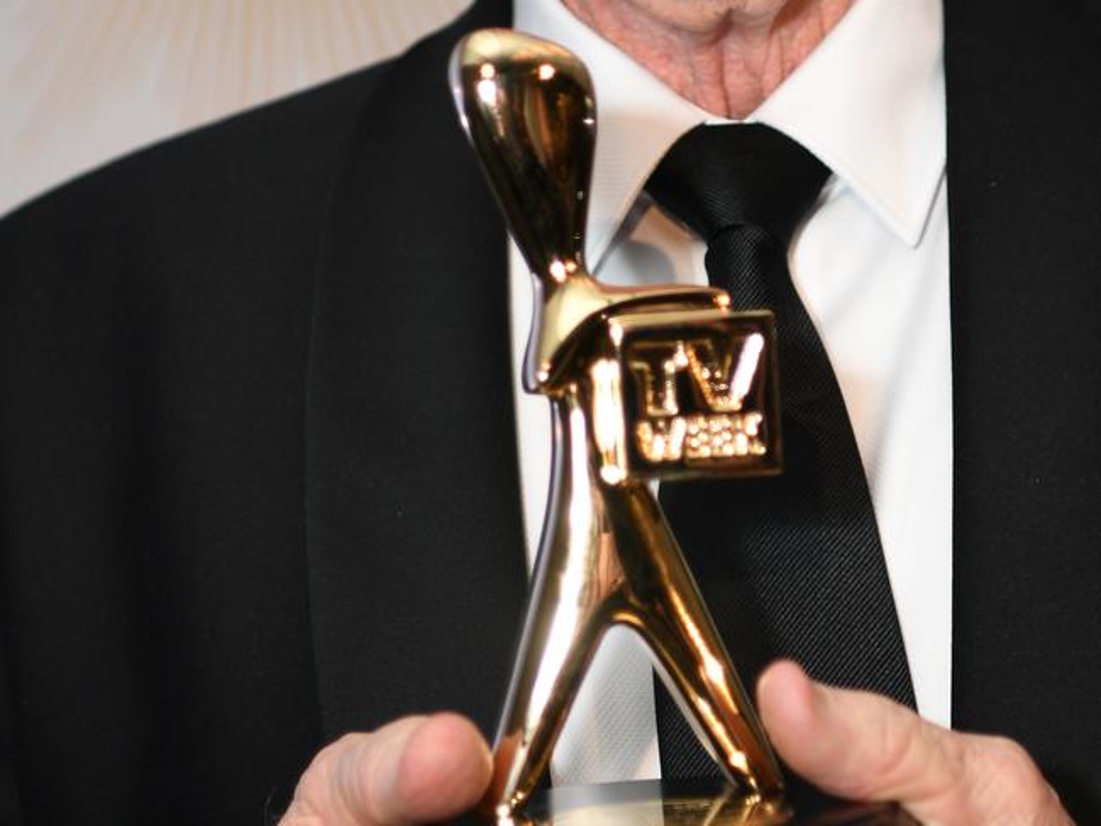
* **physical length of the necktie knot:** 5.3 cm
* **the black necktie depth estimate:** 87.7 cm
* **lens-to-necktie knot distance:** 91.9 cm
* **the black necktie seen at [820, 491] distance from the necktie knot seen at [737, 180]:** 10.4 cm
